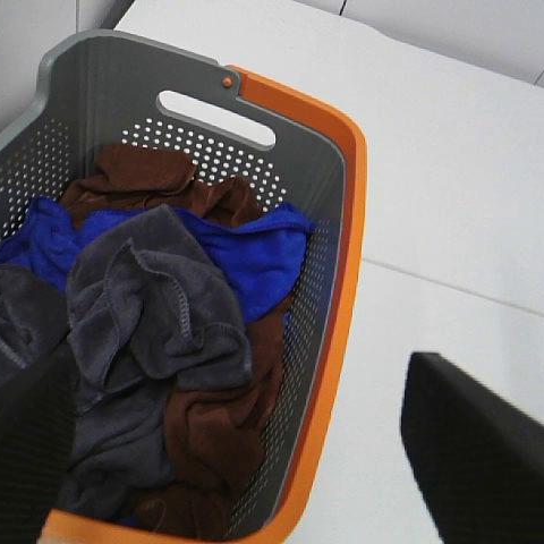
Is the gripper more to the left than the grey basket at x=101, y=79 is?
A: No
B: Yes
A
Is the blue cloth at x=260, y=254 leftwards compared to the claw?
A: Yes
B: No
B
Which way, and how far, should the hand shift sideways to be centered on the brown towel at x=134, y=176?
A: 9.1 centimetres left
B: 9.1 centimetres right
A
How far does the camera sit from the brown towel at x=134, y=176?
A: 52.7 centimetres
B: 115.2 centimetres
C: 251.5 centimetres
D: 24.2 centimetres
A
Give me the range from the camera to the grey basket at x=101, y=79.
A: 74.2 centimetres
B: 49.8 centimetres
B
